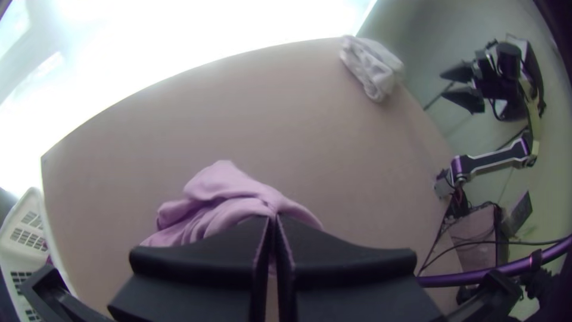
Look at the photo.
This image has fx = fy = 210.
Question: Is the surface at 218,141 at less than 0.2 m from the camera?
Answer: no

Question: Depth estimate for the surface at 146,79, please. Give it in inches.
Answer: 19.8 in

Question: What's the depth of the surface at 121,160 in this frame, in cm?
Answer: 32.4 cm

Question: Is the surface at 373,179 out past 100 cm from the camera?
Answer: no

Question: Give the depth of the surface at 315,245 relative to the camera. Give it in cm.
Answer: 5.7 cm

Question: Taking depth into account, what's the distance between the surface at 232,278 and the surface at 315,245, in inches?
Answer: 1.1 in

